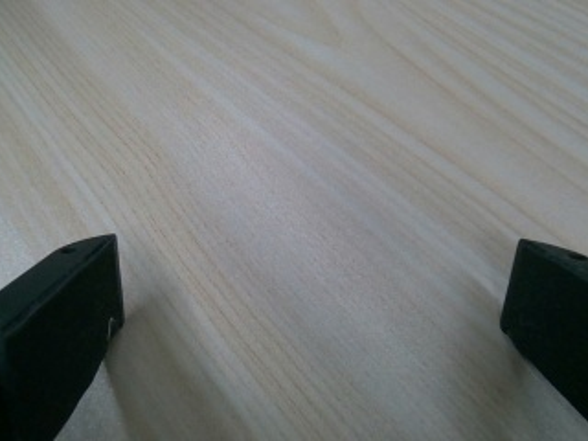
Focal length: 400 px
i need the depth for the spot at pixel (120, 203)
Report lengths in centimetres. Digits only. 11.0
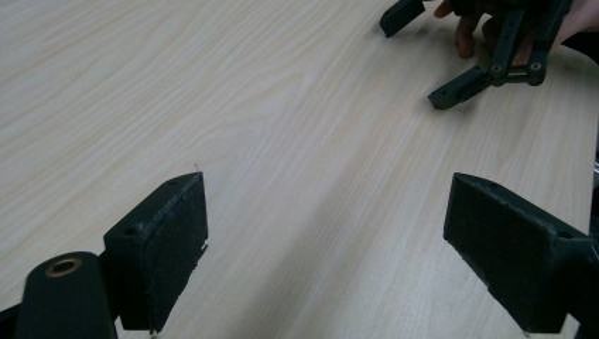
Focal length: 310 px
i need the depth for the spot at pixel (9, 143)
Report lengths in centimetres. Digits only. 19.6
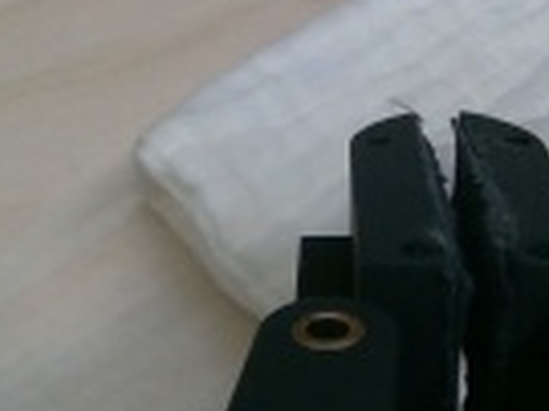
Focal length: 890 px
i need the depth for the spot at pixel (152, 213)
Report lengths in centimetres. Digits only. 18.5
